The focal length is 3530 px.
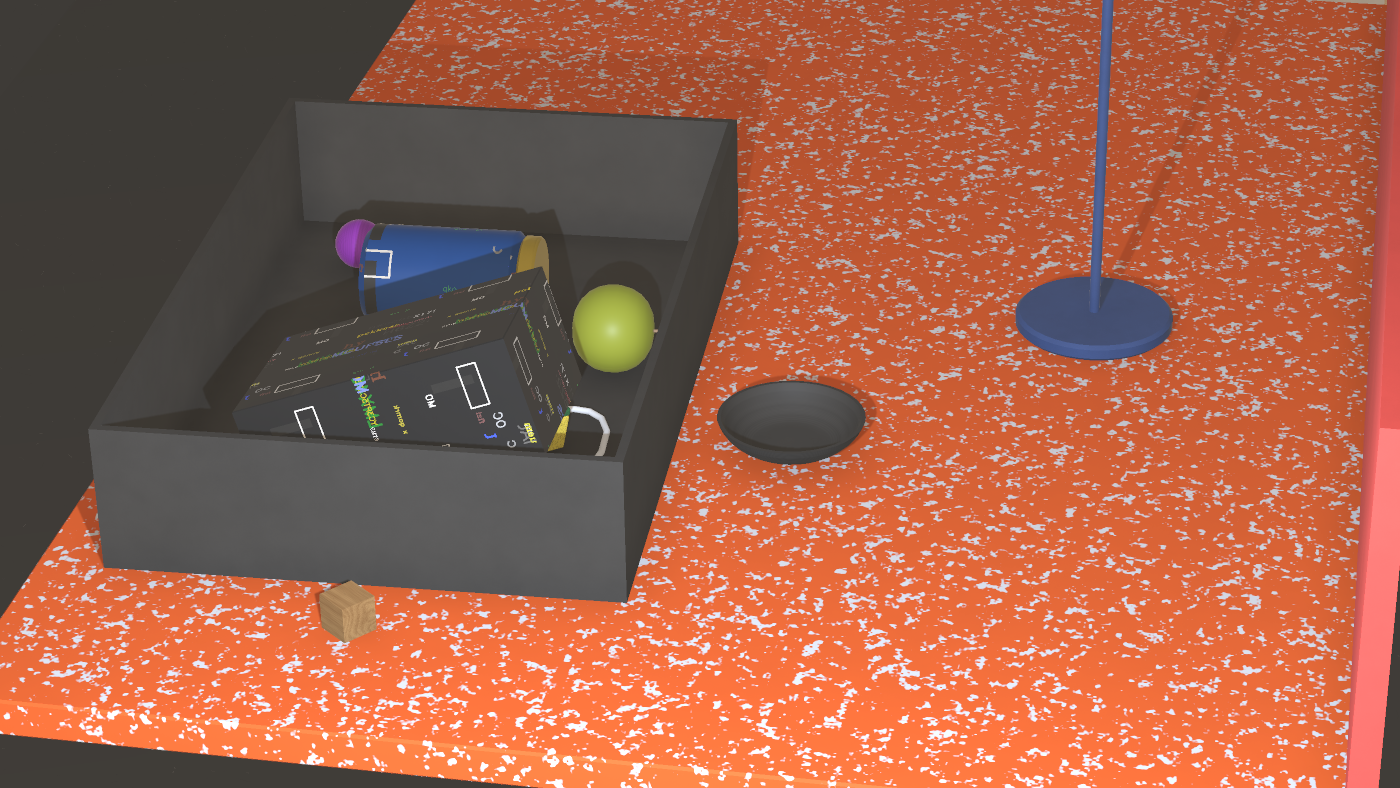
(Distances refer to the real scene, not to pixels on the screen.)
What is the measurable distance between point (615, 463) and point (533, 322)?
0.171 meters

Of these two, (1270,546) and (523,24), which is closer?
(1270,546)

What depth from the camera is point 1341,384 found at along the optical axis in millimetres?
2886

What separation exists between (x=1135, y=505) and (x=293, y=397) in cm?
65.1

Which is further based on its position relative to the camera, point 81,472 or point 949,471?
point 81,472

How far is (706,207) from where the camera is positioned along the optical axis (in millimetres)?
2918

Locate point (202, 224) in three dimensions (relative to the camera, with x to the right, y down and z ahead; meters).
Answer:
(-0.693, -0.236, 4.916)

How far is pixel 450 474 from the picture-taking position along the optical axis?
8.457ft

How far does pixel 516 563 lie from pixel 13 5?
10.656 ft

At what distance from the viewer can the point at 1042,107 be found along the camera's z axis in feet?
11.066

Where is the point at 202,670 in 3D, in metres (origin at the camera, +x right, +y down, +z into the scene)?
(-0.358, 0.199, 2.538)

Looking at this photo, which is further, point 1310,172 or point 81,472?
point 81,472

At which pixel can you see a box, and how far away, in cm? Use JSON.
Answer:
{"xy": [426, 373], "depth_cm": 260.1}

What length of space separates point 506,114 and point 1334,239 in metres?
0.738

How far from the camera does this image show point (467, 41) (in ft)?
11.589

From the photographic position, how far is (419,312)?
8.935ft

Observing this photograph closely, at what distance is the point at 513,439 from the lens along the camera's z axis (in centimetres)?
261.1

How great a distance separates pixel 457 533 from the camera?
2602mm
